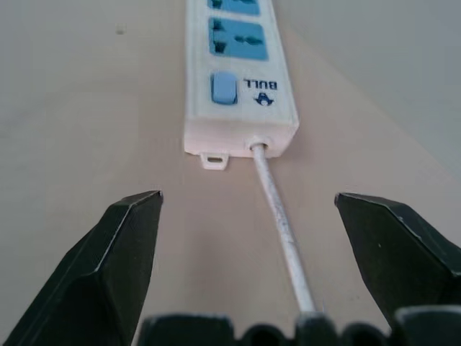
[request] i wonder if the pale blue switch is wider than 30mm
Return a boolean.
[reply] false
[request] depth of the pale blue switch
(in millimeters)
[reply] 153
